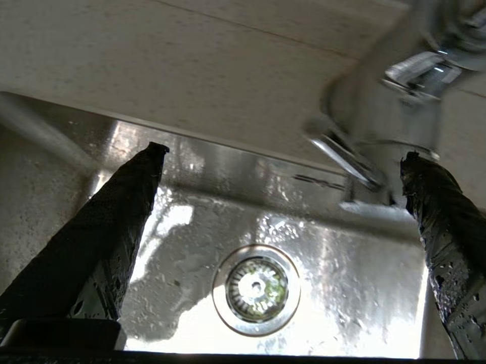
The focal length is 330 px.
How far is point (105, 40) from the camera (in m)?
0.240
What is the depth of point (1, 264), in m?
0.287
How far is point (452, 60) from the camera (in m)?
0.145
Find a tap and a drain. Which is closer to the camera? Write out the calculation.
Tap: at (450, 39), depth ≈ 14.2 cm
Drain: at (256, 291), depth ≈ 44.7 cm
Comparison: 14.2 < 44.7
Closer: tap
